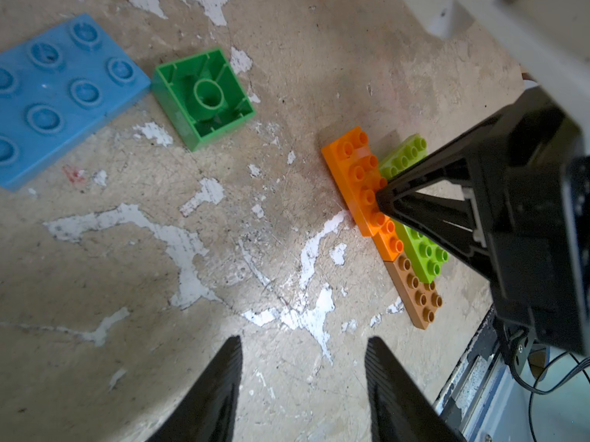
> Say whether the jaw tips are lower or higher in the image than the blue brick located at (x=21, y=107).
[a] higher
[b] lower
[b] lower
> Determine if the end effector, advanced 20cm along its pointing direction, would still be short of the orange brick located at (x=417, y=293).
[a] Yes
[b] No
[b] No
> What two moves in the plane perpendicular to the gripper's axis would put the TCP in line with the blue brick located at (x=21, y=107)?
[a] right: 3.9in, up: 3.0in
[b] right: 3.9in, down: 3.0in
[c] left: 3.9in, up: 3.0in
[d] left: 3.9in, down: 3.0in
[c] left: 3.9in, up: 3.0in
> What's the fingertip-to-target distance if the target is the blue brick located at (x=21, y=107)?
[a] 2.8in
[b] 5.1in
[b] 5.1in
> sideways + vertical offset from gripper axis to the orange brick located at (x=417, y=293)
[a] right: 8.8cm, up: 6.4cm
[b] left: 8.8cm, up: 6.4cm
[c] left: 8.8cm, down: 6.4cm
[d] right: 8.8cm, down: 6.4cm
[d] right: 8.8cm, down: 6.4cm
